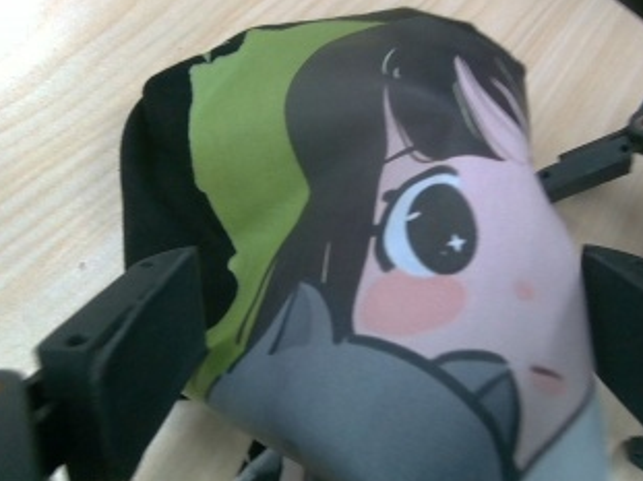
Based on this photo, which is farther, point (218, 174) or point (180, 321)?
point (218, 174)

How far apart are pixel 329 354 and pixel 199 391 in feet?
0.11

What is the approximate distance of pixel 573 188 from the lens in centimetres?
16.6

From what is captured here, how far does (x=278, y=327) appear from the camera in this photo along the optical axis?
0.08 meters

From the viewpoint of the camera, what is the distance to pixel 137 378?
70 millimetres

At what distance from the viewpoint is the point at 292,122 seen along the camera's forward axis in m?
0.10

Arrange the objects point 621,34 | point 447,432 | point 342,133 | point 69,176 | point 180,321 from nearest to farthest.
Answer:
point 447,432 → point 180,321 → point 342,133 → point 69,176 → point 621,34

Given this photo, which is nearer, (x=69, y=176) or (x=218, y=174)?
(x=218, y=174)

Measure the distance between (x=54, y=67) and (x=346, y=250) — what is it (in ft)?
0.48

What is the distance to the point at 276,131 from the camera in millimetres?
103

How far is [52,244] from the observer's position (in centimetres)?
14.3

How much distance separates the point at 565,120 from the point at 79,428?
0.755ft

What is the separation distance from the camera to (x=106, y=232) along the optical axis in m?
0.15

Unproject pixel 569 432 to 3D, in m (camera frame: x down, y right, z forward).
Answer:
(0.029, 0.037, 0.065)

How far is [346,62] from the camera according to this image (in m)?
0.10

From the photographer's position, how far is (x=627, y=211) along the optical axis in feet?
0.65

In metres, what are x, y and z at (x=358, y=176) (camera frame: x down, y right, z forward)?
(-0.013, 0.007, 0.088)

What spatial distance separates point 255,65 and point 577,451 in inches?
4.24

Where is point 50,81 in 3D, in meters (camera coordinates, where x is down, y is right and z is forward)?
(-0.056, -0.096, 0.162)

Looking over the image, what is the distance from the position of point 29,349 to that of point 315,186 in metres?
0.10

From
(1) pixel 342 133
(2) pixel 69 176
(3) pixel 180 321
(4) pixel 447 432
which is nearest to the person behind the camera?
(4) pixel 447 432

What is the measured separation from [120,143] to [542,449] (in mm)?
142

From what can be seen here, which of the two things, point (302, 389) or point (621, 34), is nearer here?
point (302, 389)
